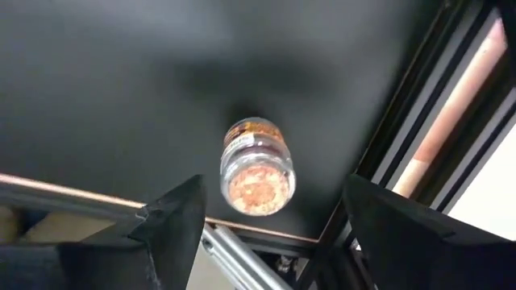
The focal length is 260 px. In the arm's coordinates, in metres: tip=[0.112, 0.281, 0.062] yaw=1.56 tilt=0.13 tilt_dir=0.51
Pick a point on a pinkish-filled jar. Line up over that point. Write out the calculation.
Pinkish-filled jar: pixel (258, 164)
Spot straight below the gripper: (271, 146)
Offset right in the image ≈ -0.008 m
Offset up in the image ≈ -0.004 m
Image right, in the arm's axes = (cos(yaw), sin(yaw)) = (cos(1.56), sin(1.56)) = (0.011, 1.000)
Image up, in the arm's axes = (-sin(yaw), cos(yaw)) = (-1.000, 0.011)
Move = offset right × image right + offset up × image up = -0.008 × (0.011, 1.000) + (-0.004) × (-1.000, 0.011) = (0.004, -0.008) m
Target = tip + move = (0.112, 0.281) + (0.004, -0.008) = (0.116, 0.273) m
Distance to move = √(0.004² + (-0.008)²) = 0.009 m
Lined up to begin with (within 0.02 m)? 0.009 < 0.02, so yes
